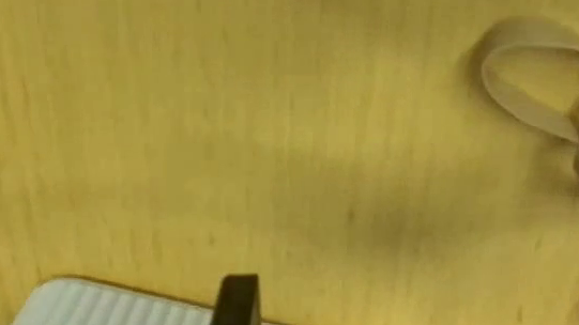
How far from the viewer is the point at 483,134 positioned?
0.243 meters

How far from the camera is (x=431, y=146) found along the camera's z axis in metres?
0.247

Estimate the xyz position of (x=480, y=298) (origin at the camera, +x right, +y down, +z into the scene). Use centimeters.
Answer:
(6.9, 4.9, 27.7)

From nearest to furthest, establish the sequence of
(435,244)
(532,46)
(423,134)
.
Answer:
(532,46) → (423,134) → (435,244)

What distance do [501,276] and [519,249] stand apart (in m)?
0.013

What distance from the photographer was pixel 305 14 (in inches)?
9.06

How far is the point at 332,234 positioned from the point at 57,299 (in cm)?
10.0

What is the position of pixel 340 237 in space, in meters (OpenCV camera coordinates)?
(0.018, 0.026, 0.270)

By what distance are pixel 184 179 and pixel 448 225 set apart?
0.090 meters

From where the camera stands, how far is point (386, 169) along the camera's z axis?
0.832ft

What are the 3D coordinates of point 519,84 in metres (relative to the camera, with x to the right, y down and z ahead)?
(0.069, -0.023, 0.232)

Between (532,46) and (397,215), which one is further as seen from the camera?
(397,215)

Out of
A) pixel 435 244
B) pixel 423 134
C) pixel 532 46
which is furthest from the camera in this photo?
pixel 435 244

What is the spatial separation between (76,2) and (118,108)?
0.035 metres

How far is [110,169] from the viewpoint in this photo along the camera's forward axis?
267 millimetres

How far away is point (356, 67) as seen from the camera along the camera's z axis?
237mm

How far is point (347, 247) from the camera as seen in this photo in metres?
0.272

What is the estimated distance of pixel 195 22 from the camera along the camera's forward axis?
0.236 m

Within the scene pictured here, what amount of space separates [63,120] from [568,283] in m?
0.180

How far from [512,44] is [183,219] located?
125mm

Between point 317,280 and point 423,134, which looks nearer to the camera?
point 423,134

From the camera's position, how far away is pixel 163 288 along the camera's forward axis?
29.3cm
